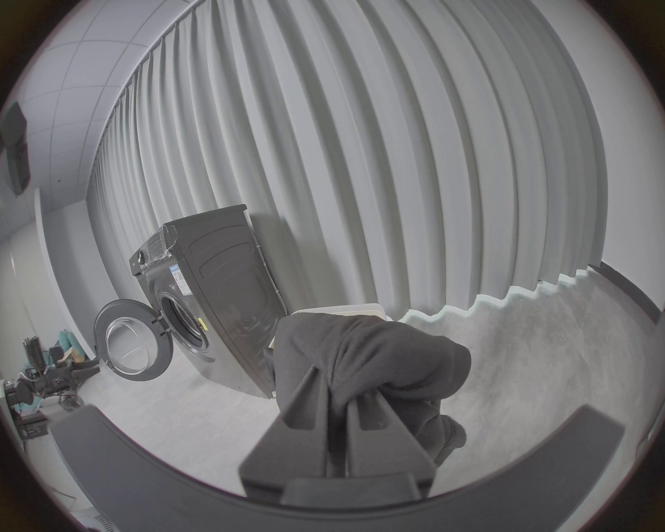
Q1. From the viewpoint of this shot, is point (367, 183) under 50 cm away? True or false?
A1. False

Q2. please estimate depth for point (340, 144)
No need to be exact.
A2. Roughly 74 cm

Q3. For this photo, is point (223, 291) or point (359, 221) closer to the camera?
A3. Point (223, 291)

